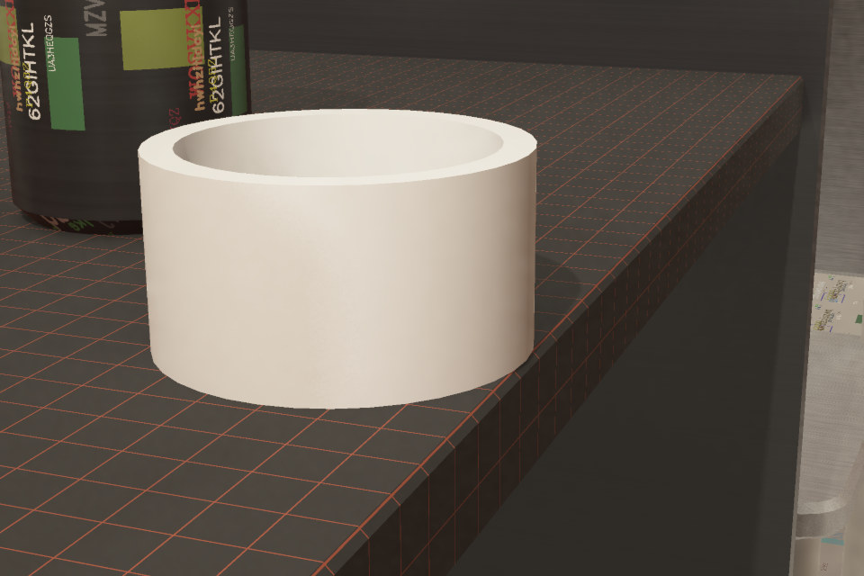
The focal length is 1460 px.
Does the spot at pixel 673,365 lie beyond 2m of the camera?
A. No
B. Yes
A.
How far does the spot at pixel 58,425 lie from the point of view of this shot?
A. 0.300m
B. 0.164m
C. 0.090m
A.
Less than 0.2m from the camera: is that where the spot at pixel 247,392 is?
A. No
B. Yes
A.
Distance of the spot at pixel 748,395 from the lens?
A. 3.041m
B. 1.573m
C. 0.814m
D. 5.880m
C.
Identify the one closer to the camera: the spot at pixel 270,366 or the spot at pixel 352,58.
A. the spot at pixel 352,58
B. the spot at pixel 270,366
B.
